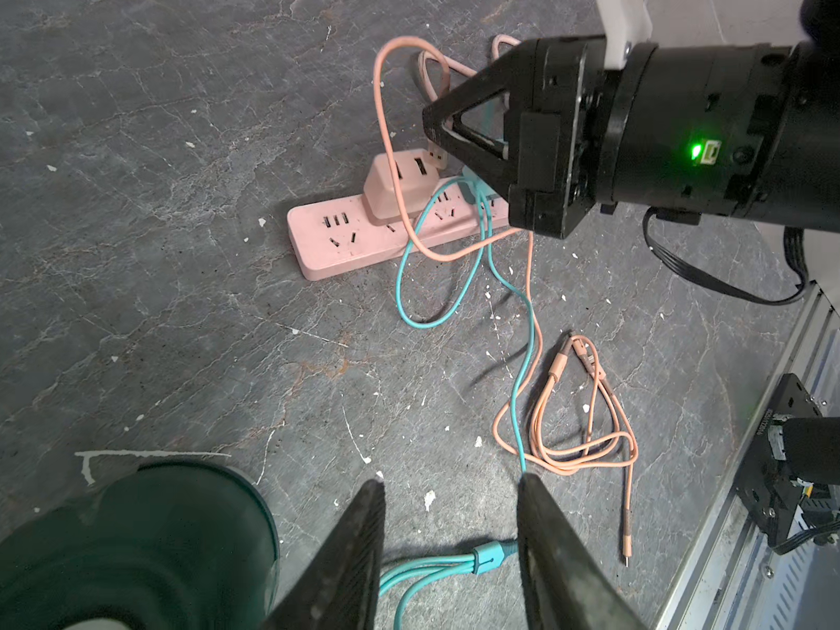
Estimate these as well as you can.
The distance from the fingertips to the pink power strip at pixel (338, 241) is 7.4 in.
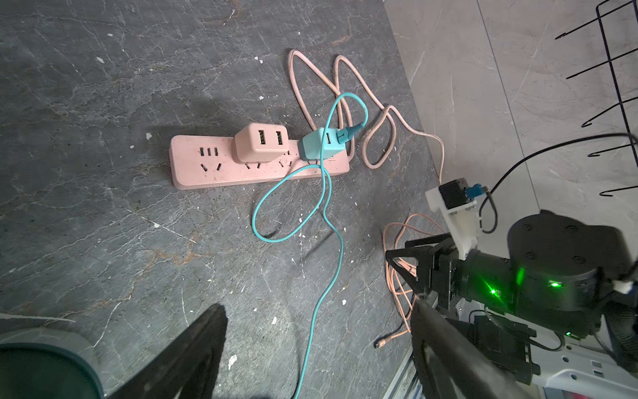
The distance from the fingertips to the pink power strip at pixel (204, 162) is 6.7 in.
